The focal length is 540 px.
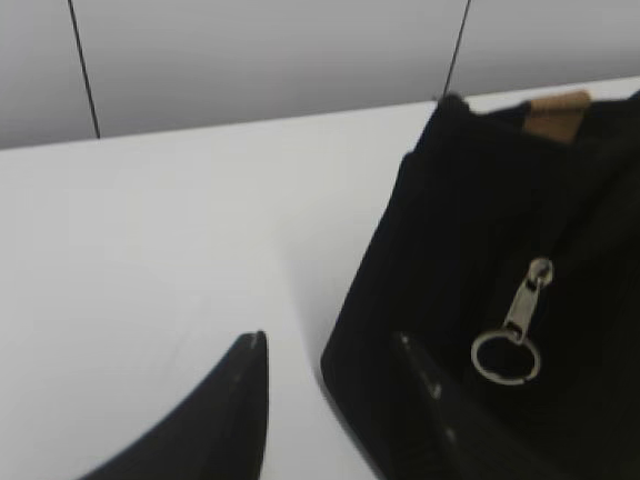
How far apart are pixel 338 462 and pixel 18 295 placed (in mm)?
190

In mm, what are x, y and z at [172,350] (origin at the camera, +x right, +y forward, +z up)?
(-74, 277, -56)

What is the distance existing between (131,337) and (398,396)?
0.680ft

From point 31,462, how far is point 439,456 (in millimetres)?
214

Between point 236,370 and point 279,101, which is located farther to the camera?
point 279,101

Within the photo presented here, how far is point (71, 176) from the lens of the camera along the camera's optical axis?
375mm

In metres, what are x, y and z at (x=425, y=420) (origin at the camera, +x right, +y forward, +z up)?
(0.017, 0.088, -0.029)

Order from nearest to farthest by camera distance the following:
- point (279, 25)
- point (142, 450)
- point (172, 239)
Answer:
point (142, 450) < point (172, 239) < point (279, 25)

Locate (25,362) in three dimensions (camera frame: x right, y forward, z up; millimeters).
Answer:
(-142, 267, -59)

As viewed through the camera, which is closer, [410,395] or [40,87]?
[410,395]

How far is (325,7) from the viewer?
0.507m

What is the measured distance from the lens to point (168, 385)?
0.262m

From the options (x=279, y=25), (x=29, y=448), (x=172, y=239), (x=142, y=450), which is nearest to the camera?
(x=142, y=450)

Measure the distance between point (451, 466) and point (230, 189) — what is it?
1.051ft

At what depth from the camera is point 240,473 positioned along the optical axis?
0.087m

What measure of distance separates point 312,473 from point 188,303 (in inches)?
4.41

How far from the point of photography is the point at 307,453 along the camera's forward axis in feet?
0.816

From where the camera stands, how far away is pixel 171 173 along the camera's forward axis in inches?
15.07

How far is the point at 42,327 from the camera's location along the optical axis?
0.282 m

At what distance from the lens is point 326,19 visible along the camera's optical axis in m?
0.514

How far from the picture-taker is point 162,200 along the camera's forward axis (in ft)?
1.183

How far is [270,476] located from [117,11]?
1.178 ft

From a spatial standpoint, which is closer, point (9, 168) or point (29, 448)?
point (29, 448)
